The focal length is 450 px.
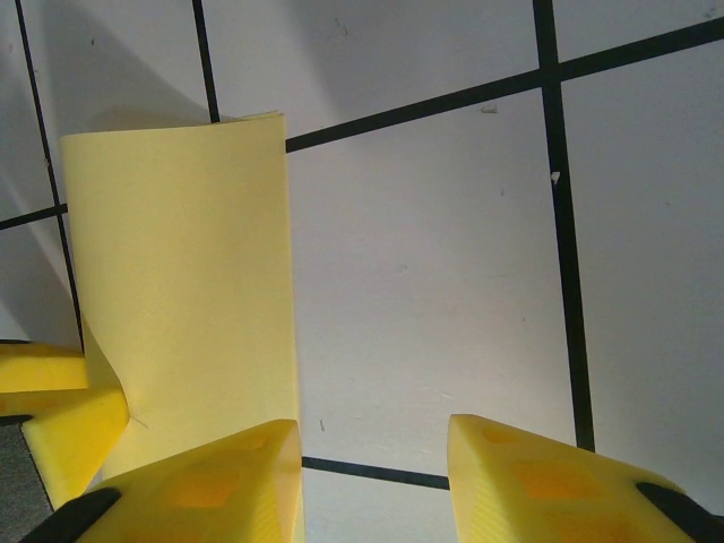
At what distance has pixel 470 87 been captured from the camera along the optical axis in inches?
4.17

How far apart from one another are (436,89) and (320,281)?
0.201 ft

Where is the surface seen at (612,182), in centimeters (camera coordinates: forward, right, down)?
(9.5, 5.4, -2.0)

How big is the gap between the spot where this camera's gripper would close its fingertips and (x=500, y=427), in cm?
2.7

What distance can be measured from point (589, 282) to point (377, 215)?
0.181 ft

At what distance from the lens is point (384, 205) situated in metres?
0.121

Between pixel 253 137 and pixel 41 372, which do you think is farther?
pixel 41 372

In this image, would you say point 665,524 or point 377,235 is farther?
point 377,235

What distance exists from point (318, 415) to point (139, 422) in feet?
0.304

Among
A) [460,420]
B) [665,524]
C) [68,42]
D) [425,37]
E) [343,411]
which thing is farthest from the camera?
[68,42]

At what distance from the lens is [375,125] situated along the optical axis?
0.119 m

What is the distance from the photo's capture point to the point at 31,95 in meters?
0.191

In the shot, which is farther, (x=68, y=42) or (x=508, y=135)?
(x=68, y=42)

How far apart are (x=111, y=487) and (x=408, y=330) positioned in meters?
0.077

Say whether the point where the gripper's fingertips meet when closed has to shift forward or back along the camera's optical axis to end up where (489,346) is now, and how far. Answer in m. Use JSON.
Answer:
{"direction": "forward", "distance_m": 0.020}

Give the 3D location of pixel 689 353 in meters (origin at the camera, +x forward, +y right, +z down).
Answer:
(0.093, 0.069, 0.016)

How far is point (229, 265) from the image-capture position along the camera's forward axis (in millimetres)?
150

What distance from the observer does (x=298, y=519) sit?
0.151 meters

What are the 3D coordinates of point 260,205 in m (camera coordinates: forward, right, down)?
(0.140, -0.032, -0.022)

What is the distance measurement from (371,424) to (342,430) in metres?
0.011

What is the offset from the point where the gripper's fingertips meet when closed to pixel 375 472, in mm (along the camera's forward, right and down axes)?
(41, 2, 25)

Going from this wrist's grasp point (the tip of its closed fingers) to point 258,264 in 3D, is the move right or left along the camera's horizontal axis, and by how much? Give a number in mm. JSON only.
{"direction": "left", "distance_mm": 35}

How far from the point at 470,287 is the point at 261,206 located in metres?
0.069

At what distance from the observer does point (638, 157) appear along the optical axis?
0.302ft

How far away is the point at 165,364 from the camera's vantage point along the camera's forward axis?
173 mm

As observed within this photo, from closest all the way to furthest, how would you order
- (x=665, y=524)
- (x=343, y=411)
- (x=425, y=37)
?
(x=665, y=524) → (x=425, y=37) → (x=343, y=411)

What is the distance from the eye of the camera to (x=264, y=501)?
0.218ft
